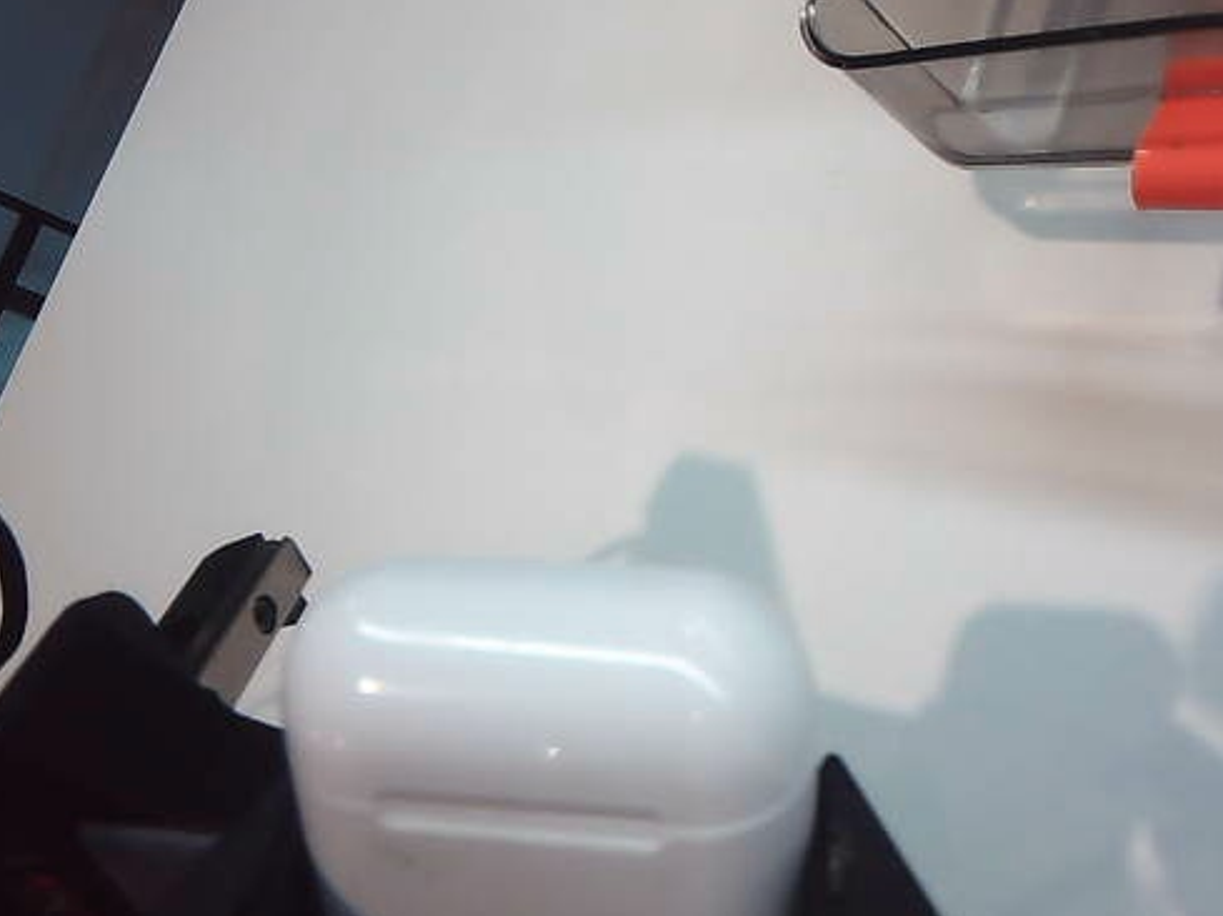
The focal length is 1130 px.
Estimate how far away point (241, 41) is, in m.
0.630
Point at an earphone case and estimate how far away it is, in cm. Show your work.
Pixel: (541, 772)
Opposite edges: (291, 765), (819, 765)
Apparent span = 819 - 291 = 528 px
True span ≈ 4.1 cm
Distance from the camera = focal length * true span / apparent span = 1130 * 4.1 / 528 = 8.8 cm
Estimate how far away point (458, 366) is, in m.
0.389
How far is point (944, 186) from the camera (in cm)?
28.5
